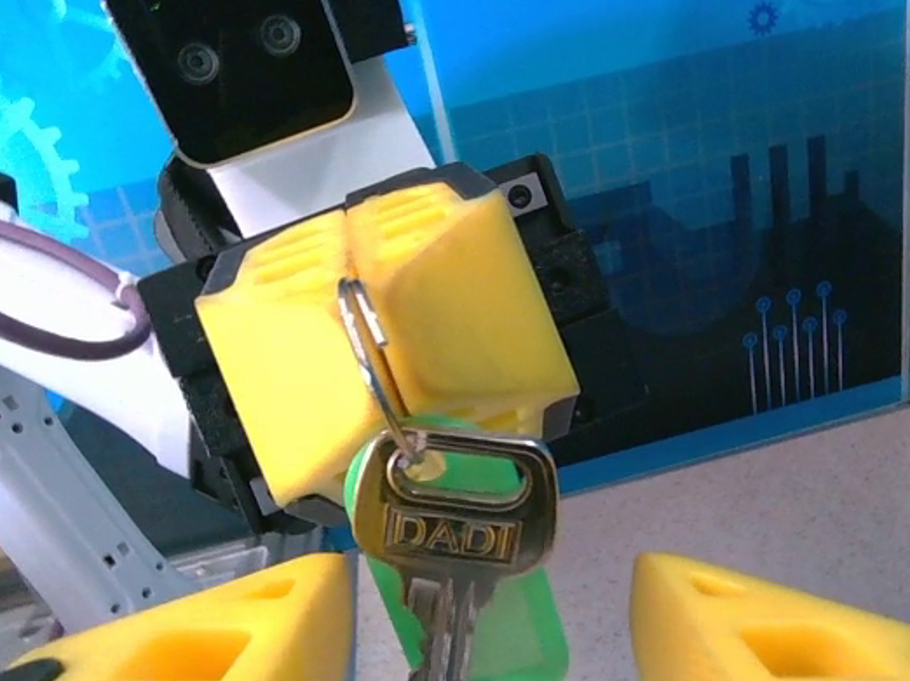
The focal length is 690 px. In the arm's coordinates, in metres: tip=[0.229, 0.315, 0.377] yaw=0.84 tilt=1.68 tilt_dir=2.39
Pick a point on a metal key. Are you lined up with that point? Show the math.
Metal key: pixel (452, 544)
Spot straight below the gripper: (490, 587)
Offset right in the image ≈ -0.003 m
Offset up in the image ≈ -0.008 m (measured parallel to the ground, though from here the point appears above the landing spot)
Image right, in the arm's axes = (cos(yaw), sin(yaw)) = (cos(0.84), sin(0.84)) = (0.667, 0.745)
Image up, in the arm's axes = (-sin(yaw), cos(yaw)) = (-0.745, 0.667)
Move = offset right × image right + offset up × image up = -0.003 × (0.667, 0.745) + (-0.008) × (-0.745, 0.667) = (0.004, -0.008) m
Target = tip + move = (0.229, 0.315) + (0.004, -0.008) = (0.233, 0.307) m
Distance to move = √(0.004² + (-0.008)²) = 0.009 m
Lined up (within 0.02 m)? 0.009 < 0.02, so yes
